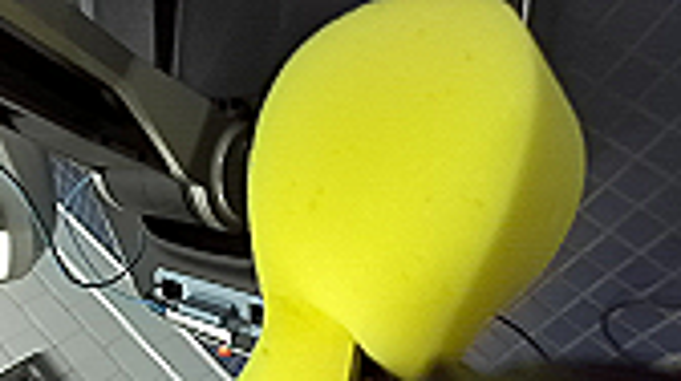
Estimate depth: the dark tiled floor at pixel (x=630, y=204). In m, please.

0.518 metres, roughly.

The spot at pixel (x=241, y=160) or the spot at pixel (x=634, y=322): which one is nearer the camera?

The spot at pixel (x=241, y=160) is nearer the lens.

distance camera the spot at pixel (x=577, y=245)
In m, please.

Somewhere near 0.565 metres.

